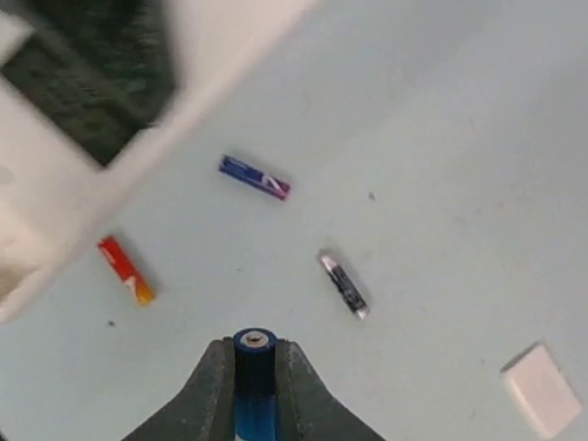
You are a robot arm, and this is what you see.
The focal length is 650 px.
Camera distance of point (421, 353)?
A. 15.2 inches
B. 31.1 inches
A
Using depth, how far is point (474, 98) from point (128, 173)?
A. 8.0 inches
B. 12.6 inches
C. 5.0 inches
B
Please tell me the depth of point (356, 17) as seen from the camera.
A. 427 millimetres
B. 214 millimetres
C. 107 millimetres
A
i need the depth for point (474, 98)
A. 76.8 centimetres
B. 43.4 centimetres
B
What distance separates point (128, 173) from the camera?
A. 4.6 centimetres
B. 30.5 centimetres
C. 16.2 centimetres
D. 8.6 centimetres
C
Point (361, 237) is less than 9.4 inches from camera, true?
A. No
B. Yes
A
